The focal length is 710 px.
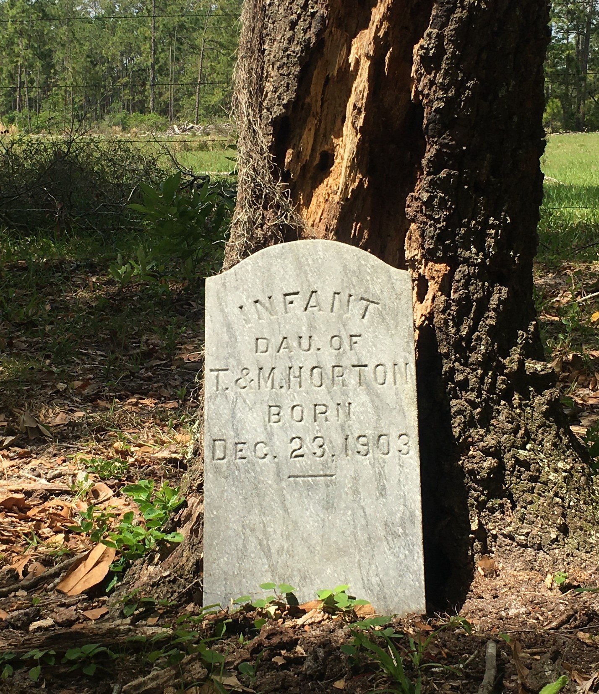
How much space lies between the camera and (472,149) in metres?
2.65

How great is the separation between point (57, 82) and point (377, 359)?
902 inches

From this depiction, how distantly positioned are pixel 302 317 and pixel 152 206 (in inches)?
108

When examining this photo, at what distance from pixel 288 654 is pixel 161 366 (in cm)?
305

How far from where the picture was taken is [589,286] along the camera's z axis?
6.00 metres

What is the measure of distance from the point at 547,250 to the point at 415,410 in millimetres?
5106

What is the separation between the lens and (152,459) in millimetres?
3867

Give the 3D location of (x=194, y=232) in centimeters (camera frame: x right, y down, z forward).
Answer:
(-76, -83, 512)

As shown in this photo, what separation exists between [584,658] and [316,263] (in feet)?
5.14

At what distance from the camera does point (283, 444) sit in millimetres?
2609

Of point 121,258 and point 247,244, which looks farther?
point 121,258

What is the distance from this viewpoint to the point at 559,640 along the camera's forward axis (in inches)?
89.4

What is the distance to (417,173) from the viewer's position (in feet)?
9.35

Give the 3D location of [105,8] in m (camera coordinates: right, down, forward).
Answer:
(-10.01, -17.50, 36.53)

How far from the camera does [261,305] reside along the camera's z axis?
8.61ft

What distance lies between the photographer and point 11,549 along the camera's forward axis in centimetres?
310

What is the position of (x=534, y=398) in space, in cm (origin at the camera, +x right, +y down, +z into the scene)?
(94, 21, 285)

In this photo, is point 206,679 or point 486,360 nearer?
point 206,679

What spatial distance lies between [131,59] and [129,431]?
1143 inches

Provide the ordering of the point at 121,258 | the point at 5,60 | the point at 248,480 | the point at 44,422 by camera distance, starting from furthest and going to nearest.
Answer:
1. the point at 5,60
2. the point at 121,258
3. the point at 44,422
4. the point at 248,480

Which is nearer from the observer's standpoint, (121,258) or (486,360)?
(486,360)

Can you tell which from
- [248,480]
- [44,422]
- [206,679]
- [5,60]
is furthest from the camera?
[5,60]

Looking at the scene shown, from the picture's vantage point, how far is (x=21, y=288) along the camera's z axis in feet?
20.2
